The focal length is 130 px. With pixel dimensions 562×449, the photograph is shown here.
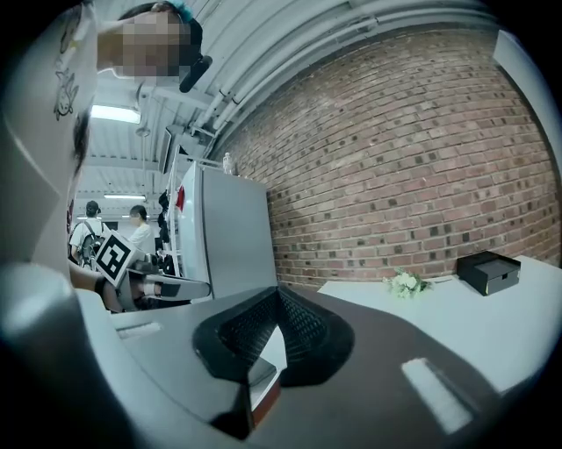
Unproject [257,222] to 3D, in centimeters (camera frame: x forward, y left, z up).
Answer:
(90.6, 15.8, 0.5)

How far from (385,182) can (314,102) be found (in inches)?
31.13

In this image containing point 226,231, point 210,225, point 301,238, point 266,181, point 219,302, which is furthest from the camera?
point 266,181

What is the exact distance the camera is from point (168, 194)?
4.562 ft

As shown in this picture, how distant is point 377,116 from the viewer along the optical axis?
0.54m

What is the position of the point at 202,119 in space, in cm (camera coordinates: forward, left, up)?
(122.7, 94.6, 125.3)

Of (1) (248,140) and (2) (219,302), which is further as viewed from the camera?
(1) (248,140)

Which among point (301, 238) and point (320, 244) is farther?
point (301, 238)

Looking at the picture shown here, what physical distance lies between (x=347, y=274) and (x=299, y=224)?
44.0cm

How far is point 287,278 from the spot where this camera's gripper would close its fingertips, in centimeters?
95.3

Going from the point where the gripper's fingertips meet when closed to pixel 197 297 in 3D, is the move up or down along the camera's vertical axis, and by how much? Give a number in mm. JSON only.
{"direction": "down", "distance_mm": 65}

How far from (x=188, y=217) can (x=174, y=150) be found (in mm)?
1869

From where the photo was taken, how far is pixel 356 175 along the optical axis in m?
0.65

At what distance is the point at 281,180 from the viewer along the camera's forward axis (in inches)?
39.42

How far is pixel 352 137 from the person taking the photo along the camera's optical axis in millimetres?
647

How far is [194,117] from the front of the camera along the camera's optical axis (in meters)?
1.42

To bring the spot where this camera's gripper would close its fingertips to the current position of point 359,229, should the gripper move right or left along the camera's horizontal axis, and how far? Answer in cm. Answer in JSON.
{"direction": "right", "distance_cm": 43.4}

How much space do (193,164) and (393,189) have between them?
3.468ft

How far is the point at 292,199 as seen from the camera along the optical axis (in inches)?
36.93

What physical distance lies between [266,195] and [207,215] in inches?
22.33

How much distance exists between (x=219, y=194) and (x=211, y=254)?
341mm

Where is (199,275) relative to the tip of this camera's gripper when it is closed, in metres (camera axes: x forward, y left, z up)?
(0.462, 0.389, -0.206)

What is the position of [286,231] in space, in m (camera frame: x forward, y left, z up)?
(0.979, -0.044, -0.066)

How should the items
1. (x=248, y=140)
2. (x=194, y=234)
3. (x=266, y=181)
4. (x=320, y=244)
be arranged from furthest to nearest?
1. (x=248, y=140)
2. (x=266, y=181)
3. (x=320, y=244)
4. (x=194, y=234)

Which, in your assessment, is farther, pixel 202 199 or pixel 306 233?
pixel 306 233

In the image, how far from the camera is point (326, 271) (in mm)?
783

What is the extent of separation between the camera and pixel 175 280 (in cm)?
16.3
